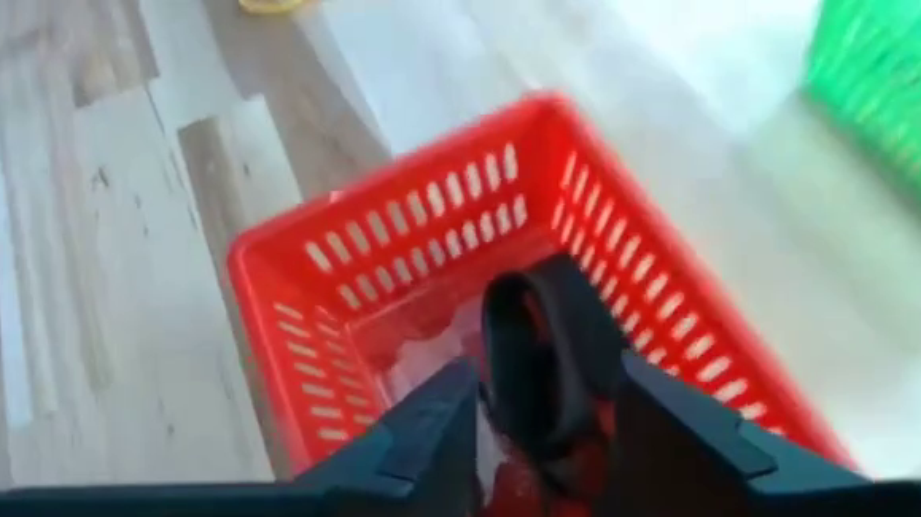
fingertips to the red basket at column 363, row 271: 0.095 meters
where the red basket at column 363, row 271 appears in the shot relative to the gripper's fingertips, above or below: above
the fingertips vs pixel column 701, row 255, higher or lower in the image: lower
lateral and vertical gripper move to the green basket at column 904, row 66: 0.126 meters right; 0.065 meters up
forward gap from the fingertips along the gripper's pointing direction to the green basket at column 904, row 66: 0.094 meters
